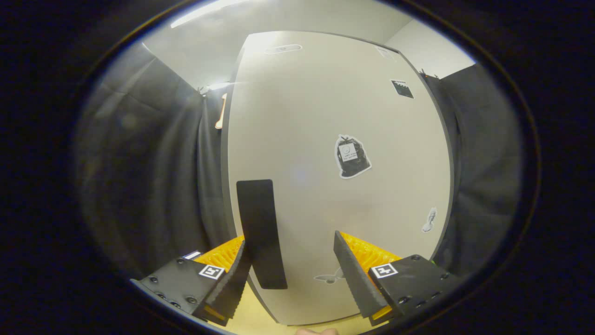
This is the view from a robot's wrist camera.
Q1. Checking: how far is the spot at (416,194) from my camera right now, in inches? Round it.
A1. 7

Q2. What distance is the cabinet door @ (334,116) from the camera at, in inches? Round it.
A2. 7

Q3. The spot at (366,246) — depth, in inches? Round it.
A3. 4

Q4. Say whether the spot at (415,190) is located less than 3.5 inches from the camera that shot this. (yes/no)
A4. No.

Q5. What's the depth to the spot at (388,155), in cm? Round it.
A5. 18

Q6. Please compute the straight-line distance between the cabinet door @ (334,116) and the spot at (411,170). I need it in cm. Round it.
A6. 14

